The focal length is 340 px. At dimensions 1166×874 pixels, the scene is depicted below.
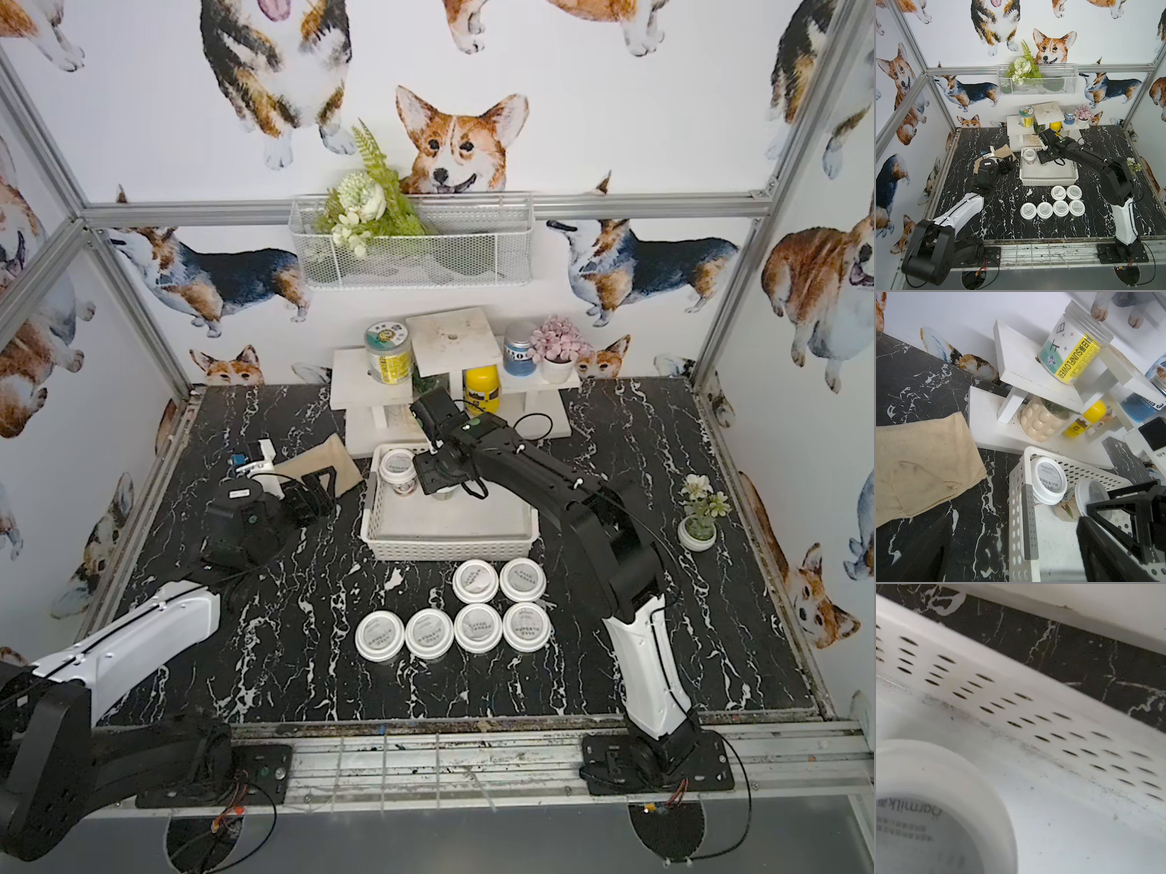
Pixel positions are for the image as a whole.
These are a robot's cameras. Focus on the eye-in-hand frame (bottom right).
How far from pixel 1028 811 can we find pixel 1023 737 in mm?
39

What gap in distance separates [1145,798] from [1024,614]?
0.361ft

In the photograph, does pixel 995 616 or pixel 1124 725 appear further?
pixel 995 616

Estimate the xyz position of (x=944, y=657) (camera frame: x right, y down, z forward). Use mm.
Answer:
(-26, -23, 115)

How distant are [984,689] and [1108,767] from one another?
71 mm

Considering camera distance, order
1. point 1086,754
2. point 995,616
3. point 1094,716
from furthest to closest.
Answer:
point 995,616 > point 1086,754 > point 1094,716

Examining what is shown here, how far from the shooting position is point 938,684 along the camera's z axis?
6.04 inches

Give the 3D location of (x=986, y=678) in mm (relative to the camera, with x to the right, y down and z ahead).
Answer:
(-12, -17, 123)

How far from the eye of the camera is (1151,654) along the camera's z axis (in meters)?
0.23

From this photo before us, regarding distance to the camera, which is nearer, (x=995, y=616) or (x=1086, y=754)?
(x=1086, y=754)

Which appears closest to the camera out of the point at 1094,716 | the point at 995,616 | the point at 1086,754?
the point at 1094,716

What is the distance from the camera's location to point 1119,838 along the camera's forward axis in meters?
0.22

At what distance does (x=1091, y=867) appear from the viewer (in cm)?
21.0

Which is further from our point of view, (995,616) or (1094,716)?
(995,616)

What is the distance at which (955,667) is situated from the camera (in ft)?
0.40

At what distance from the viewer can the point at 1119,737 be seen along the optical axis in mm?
126

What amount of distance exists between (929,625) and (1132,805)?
0.16 metres

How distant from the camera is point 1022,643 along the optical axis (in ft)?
0.66

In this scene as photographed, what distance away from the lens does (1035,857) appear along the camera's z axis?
7.89 inches

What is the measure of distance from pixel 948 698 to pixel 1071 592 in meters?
0.08

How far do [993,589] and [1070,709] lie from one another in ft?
0.30

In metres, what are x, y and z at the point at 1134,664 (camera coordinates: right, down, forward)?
(0.059, -0.034, 0.223)

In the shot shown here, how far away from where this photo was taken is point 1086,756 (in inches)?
6.82
